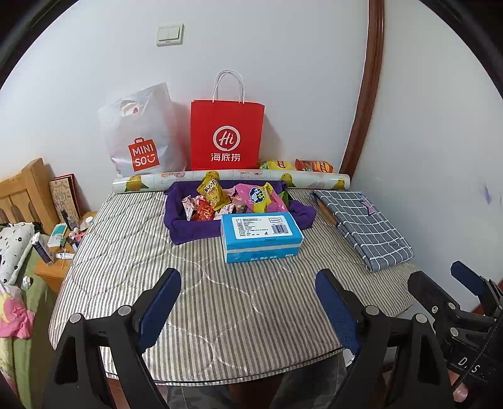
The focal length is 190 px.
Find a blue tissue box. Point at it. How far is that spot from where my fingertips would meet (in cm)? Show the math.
Where the fingertips would meet: pixel (247, 268), depth ≈ 13.1 cm
Blue tissue box: pixel (250, 236), depth ≈ 35.8 cm
Forward = object depth - fingertip depth = 35.8 - 13.1 = 22.7 cm
Right of the fingertips ≈ 0.5 cm
Down from the fingertips ≈ -0.2 cm
Straight-line distance = sqrt(forward^2 + right^2 + down^2) = sqrt(22.7^2 + 0.5^2 + (-0.2)^2) = 22.7 cm
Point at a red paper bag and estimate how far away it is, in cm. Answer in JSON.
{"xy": [226, 130], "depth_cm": 54.7}
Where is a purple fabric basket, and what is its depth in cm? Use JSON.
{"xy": [184, 230], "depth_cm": 40.0}
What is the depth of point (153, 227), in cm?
42.9
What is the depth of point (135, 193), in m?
0.54
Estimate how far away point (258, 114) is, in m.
0.54
